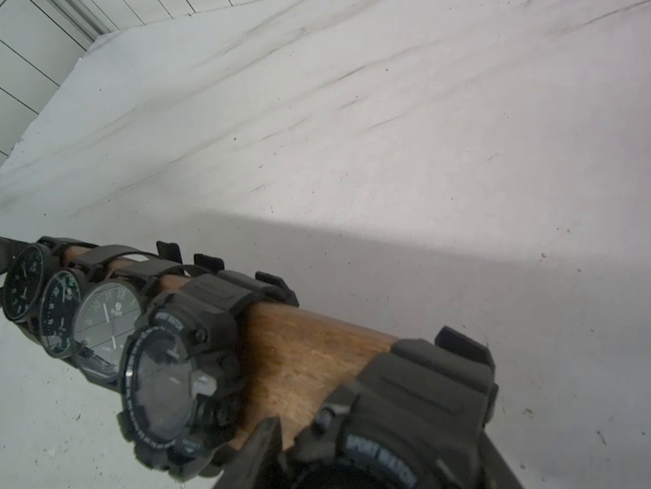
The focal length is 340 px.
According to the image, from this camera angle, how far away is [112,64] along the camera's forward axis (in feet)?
1.813

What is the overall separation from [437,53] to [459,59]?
22 mm

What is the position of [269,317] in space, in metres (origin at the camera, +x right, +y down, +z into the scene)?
(-0.020, 0.025, 0.130)

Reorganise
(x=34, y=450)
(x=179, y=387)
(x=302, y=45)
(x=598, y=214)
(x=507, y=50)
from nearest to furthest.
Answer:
(x=179, y=387)
(x=598, y=214)
(x=507, y=50)
(x=34, y=450)
(x=302, y=45)

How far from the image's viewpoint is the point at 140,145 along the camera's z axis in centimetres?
40.9

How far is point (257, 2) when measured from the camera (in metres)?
0.444

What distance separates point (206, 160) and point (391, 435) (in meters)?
0.321

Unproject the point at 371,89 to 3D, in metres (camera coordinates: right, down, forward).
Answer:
(0.039, -0.121, 0.283)

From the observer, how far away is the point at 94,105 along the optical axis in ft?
1.687

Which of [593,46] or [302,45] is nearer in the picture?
[593,46]

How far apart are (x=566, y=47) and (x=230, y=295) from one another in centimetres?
26.4

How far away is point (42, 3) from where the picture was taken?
2.022ft

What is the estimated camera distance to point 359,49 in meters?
0.314

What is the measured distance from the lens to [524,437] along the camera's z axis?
0.483ft

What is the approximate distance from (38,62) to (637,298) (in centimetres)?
83.9

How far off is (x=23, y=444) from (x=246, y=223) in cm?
22.7

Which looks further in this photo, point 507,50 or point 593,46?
point 507,50

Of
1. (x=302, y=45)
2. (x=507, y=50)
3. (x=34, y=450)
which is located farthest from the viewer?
(x=302, y=45)

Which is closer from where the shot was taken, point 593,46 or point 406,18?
point 593,46

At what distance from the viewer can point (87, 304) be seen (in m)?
0.167

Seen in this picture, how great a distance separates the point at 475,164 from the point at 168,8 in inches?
22.05

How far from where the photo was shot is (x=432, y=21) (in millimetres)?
288

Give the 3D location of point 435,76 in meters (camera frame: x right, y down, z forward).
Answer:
(0.086, -0.123, 0.259)
